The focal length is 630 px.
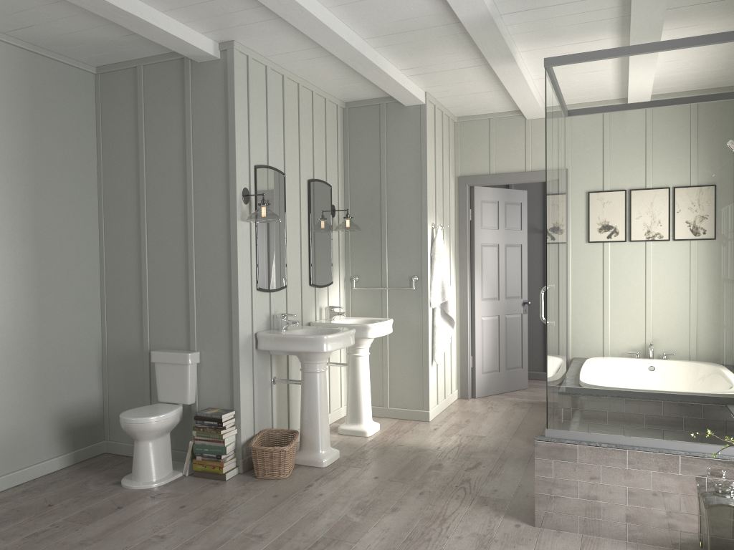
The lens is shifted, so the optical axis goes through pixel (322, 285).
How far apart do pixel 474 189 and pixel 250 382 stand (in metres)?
3.23

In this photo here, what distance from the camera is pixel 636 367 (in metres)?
3.03

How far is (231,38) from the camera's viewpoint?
398 centimetres

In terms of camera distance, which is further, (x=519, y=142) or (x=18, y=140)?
(x=519, y=142)

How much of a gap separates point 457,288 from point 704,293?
340 centimetres

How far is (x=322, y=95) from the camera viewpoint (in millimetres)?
5195

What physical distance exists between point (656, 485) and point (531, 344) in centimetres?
437

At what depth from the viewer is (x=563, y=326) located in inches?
125

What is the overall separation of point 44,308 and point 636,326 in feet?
11.5

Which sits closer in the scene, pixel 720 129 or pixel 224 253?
pixel 720 129

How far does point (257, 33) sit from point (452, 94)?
213 cm

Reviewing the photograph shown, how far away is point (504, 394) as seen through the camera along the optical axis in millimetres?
6473

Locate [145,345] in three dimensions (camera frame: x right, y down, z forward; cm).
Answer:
(-124, 42, 442)

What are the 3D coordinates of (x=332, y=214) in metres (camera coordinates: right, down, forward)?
(0.08, -0.60, 5.35)

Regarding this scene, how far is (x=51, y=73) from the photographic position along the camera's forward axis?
418cm

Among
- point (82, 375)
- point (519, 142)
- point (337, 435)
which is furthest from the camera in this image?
point (519, 142)

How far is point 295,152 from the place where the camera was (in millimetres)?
4802

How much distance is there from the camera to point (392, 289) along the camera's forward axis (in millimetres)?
5494

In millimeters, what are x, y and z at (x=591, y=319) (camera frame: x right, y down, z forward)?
(1320, 171, 3108)

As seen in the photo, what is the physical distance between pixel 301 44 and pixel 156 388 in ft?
8.25

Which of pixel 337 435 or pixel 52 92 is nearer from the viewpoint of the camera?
pixel 52 92

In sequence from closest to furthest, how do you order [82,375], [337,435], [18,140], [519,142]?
[18,140]
[82,375]
[337,435]
[519,142]

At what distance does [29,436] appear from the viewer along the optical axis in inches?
159
